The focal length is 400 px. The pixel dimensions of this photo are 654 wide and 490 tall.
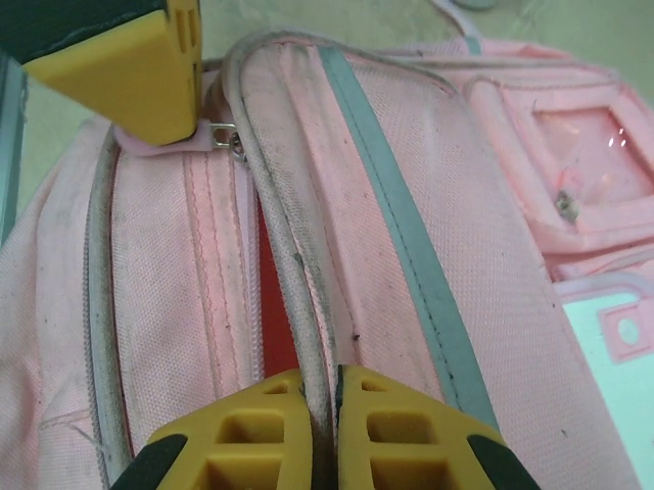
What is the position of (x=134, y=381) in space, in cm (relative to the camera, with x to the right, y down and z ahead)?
(-5.0, 3.5, 10.2)

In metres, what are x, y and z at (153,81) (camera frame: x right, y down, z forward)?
(-0.040, -0.038, 0.091)

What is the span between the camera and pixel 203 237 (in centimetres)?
11.6

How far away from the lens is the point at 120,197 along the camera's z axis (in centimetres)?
11.9

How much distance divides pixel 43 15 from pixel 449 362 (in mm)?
131

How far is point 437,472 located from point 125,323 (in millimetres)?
86

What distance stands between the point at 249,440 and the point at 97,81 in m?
0.080

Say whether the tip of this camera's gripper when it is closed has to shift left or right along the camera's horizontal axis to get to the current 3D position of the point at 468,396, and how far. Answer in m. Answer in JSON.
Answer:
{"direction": "right", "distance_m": 0.042}

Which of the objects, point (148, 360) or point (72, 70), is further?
point (148, 360)

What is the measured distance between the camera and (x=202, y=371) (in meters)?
0.107

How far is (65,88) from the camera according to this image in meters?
0.083

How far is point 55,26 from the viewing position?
0.246 feet

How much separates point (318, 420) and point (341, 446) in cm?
1.2

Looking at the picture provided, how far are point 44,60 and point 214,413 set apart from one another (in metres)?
0.075

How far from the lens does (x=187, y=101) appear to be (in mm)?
103

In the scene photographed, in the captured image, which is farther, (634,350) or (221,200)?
(634,350)

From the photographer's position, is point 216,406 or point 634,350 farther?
point 634,350

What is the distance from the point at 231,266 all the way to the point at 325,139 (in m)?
0.056

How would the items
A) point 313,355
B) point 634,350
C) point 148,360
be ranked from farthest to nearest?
point 634,350
point 148,360
point 313,355

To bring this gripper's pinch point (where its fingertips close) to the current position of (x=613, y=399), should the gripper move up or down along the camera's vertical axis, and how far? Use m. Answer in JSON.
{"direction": "down", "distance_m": 0.035}

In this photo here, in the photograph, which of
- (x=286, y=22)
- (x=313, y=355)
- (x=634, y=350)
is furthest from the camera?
(x=286, y=22)

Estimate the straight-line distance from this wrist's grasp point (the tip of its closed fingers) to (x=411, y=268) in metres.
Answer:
0.054

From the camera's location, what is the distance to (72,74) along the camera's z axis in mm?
81

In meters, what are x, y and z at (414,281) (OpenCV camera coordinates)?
(0.028, 0.012, 0.131)

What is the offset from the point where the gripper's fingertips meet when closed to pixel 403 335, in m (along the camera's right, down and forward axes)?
(0.022, -0.007, 0.031)

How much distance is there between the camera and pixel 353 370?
0.294 ft

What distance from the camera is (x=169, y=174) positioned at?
4.78 inches
